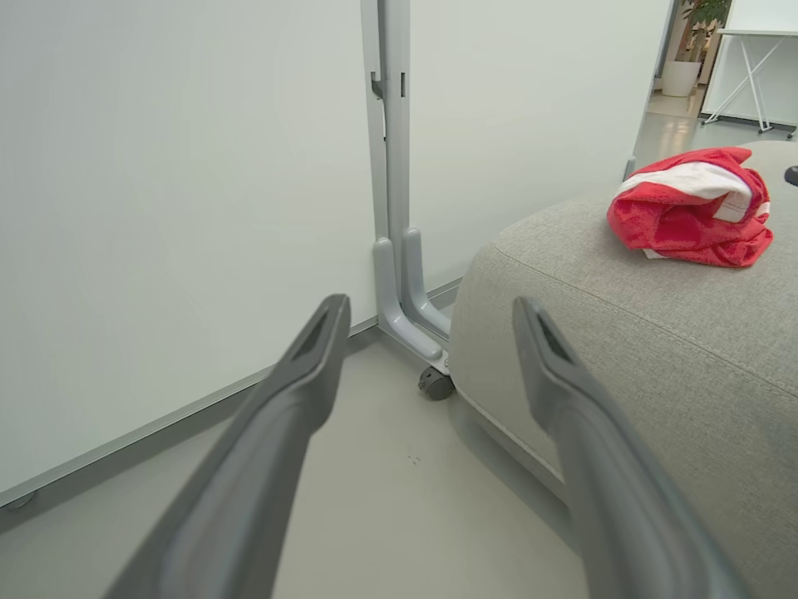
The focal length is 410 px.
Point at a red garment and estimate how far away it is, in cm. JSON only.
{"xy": [690, 208], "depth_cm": 37.9}
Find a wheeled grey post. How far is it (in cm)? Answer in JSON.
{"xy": [397, 208], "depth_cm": 72.4}
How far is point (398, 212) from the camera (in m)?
0.73
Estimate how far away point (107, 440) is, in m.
0.53
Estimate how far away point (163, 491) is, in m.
0.55
